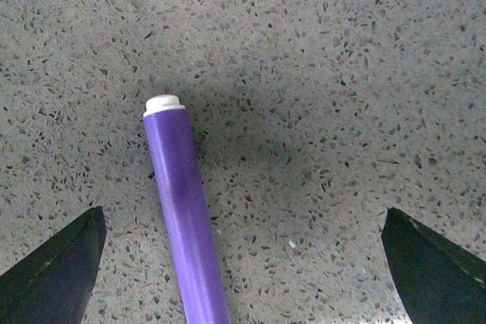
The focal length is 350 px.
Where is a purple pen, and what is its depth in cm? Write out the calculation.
Pixel: (168, 126)
Edges: (166, 229), (210, 221)
Size in the image = √((210 − 166)² + (229 − 221)²) = 45 px
Real size ≈ 1.6 cm
Distance = focal length × real size ÷ size in the image = 350 × 1.6 ÷ 45 = 12.4 cm
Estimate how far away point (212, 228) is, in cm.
13.2
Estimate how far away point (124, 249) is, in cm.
13.1
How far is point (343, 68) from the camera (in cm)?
13.4
